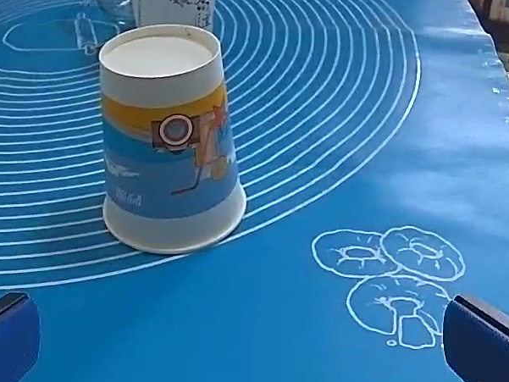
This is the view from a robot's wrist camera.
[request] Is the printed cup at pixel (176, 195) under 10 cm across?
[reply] yes
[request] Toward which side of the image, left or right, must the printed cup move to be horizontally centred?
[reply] right
